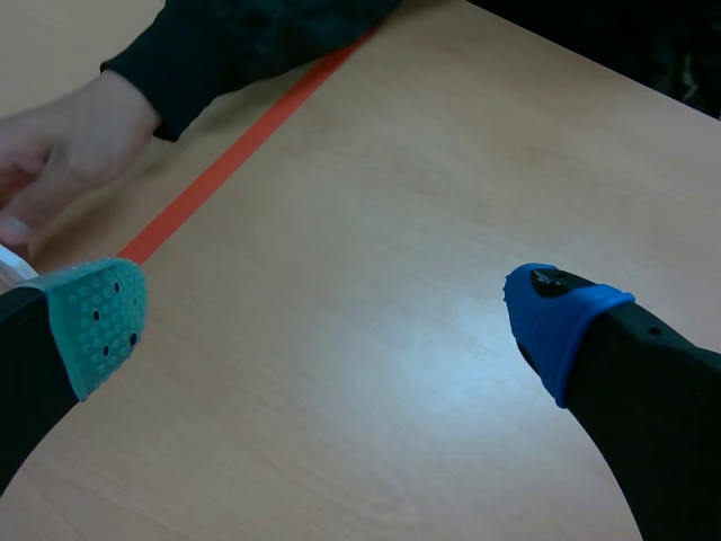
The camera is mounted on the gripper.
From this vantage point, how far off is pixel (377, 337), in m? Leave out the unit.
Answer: 0.333
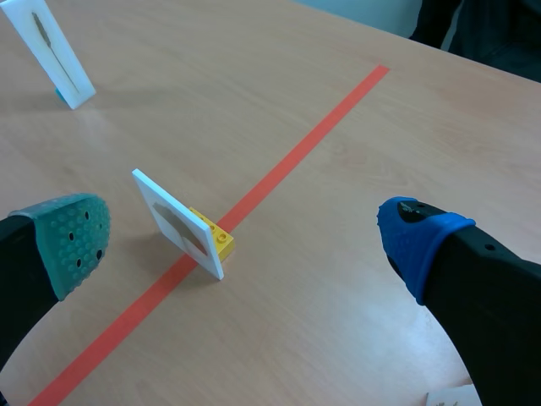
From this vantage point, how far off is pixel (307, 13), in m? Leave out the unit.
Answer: 0.632
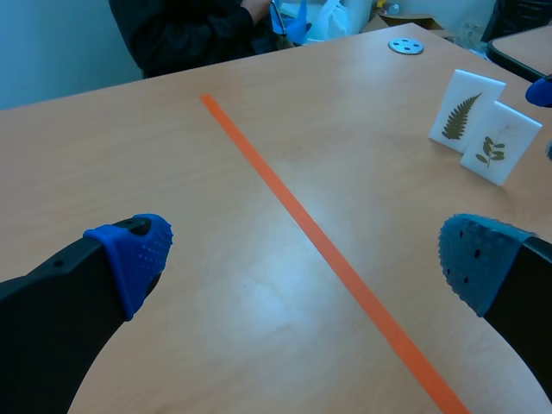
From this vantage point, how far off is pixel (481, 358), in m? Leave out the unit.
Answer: 0.305
